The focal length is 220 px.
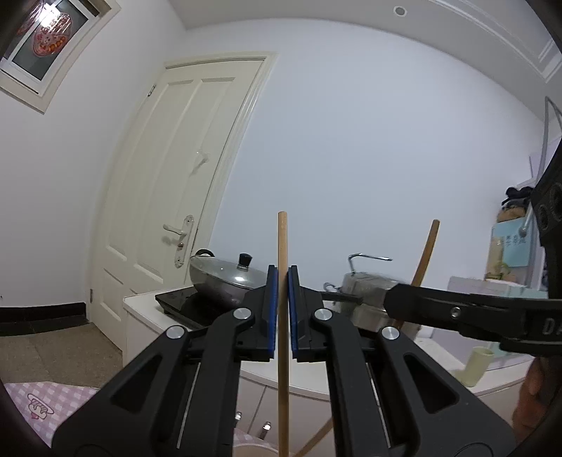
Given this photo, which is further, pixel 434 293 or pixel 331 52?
pixel 331 52

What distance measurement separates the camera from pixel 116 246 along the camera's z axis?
39.97 inches

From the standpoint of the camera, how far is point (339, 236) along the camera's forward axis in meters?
0.832

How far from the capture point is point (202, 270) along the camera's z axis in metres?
0.504

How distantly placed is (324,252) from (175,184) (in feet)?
2.553

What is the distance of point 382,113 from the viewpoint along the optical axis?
2.900ft

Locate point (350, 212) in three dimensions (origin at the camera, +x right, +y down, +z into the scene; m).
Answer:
(0.268, -0.018, 0.840)

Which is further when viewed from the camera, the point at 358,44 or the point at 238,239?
the point at 358,44

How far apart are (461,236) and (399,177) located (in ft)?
1.346

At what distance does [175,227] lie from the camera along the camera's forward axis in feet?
3.113

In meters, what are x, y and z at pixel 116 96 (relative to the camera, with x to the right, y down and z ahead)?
(-1.135, -0.816, 0.974)

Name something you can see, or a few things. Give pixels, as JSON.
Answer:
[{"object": "small pale cup", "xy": [474, 366]}, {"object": "pale wooden chopstick", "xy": [283, 246]}]

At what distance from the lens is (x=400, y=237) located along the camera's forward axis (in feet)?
2.596

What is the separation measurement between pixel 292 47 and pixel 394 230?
1179 mm

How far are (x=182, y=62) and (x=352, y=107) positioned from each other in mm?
1242

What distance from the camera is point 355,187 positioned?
0.852 m

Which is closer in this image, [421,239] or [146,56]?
[421,239]

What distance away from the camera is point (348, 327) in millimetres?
68
